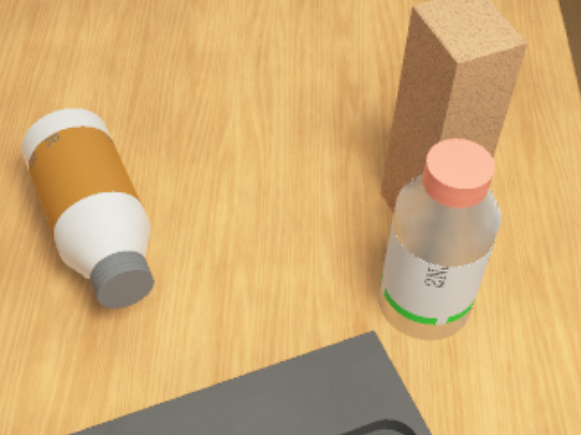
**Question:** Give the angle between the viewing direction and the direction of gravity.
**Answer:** 39 deg

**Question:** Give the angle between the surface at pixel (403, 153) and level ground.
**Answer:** 90 deg

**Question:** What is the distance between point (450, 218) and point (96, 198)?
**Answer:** 17.9 cm

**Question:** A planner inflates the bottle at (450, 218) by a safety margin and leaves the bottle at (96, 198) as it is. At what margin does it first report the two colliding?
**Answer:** 11.7 cm

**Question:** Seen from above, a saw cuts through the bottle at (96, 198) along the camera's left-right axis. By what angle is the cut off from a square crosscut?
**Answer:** 27 deg

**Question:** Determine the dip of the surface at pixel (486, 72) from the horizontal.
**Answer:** 90 deg

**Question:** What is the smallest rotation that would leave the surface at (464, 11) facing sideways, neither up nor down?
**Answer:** 90 deg

